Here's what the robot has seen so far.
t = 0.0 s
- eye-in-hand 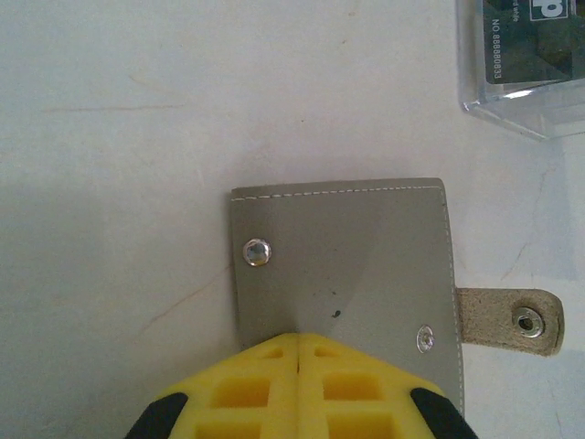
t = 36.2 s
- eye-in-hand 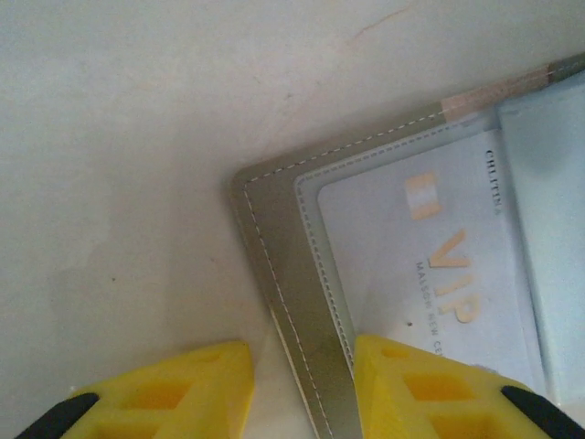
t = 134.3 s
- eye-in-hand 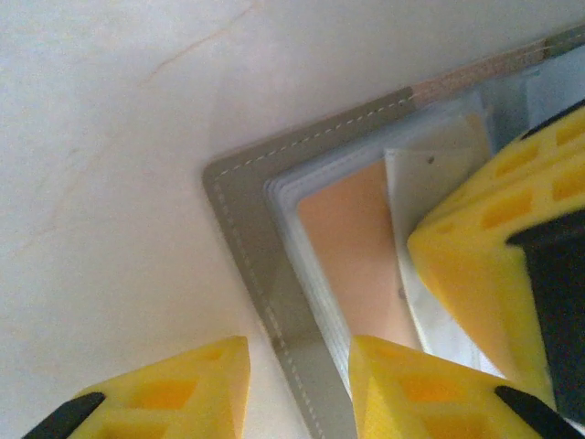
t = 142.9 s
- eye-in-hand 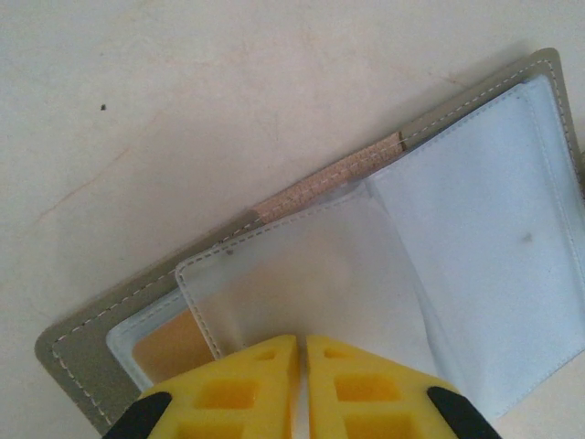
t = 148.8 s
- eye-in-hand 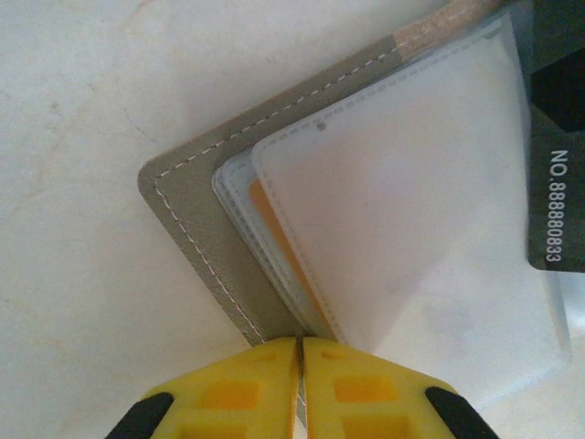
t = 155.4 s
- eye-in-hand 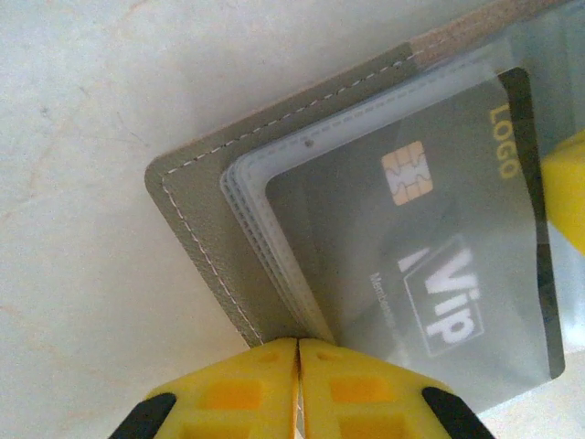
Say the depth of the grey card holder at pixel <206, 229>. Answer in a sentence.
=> It's roughly 0.076 metres from the lens.
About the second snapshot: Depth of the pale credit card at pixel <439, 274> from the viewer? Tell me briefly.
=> Estimated at 0.102 metres.
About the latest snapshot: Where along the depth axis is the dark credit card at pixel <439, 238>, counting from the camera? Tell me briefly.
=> Looks like 0.079 metres.
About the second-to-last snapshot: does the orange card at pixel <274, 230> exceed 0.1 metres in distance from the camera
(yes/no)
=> no
